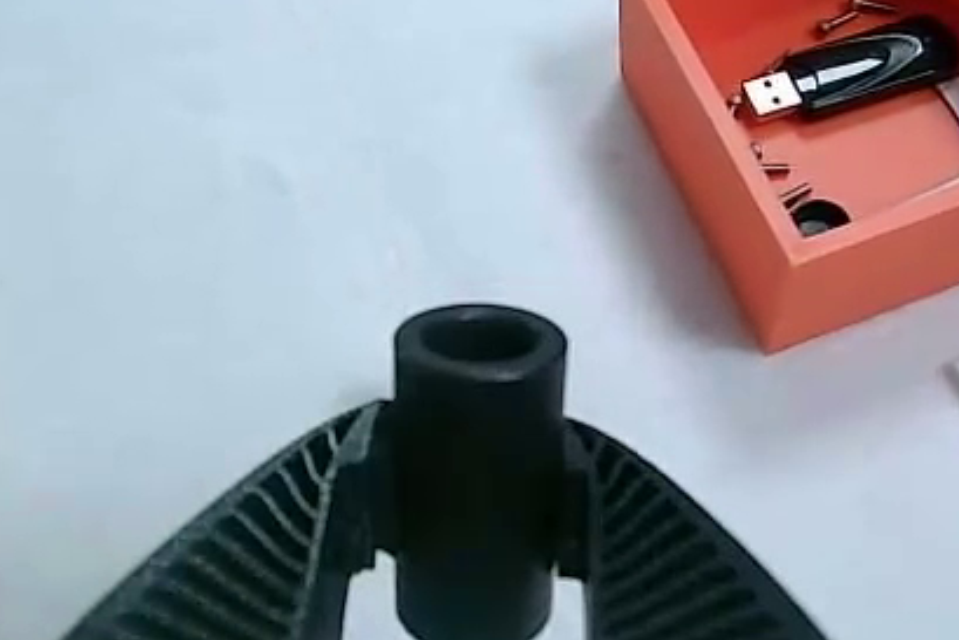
Physically, the USB stick at (x=842, y=78) is about 0.060 meters in length.
Out of the orange bin at (x=910, y=252) and the USB stick at (x=842, y=78), the one further from the camera is the USB stick.
The USB stick at (x=842, y=78) is roughly 0.019 meters across.
